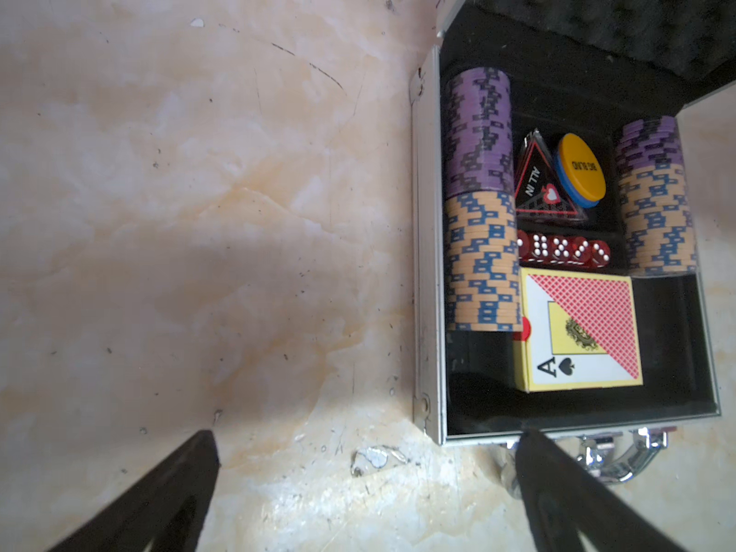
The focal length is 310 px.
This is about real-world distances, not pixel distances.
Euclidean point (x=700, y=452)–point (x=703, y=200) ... 200 millimeters
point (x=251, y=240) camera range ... 165 millimeters
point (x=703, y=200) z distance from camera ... 283 millimeters
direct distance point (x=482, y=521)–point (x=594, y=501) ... 146 millimeters
